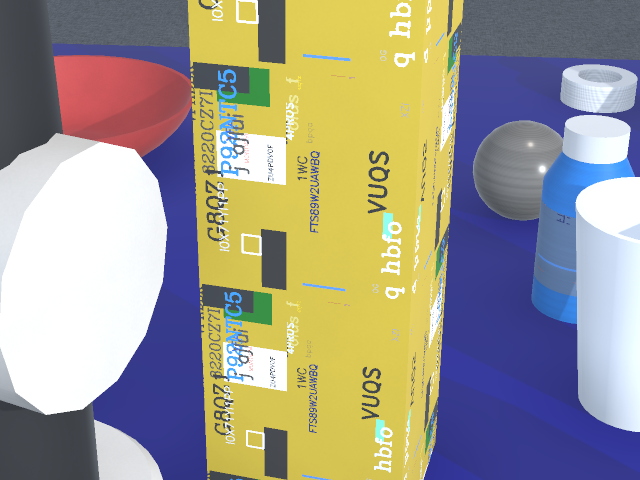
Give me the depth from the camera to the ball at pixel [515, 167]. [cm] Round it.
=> Roughly 64 cm
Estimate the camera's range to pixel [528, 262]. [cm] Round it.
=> Roughly 63 cm
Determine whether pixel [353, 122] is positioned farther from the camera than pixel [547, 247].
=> Nope
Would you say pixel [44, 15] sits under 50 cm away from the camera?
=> Yep
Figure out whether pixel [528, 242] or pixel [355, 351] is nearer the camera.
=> Pixel [355, 351]
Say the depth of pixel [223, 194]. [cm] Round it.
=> Roughly 38 cm
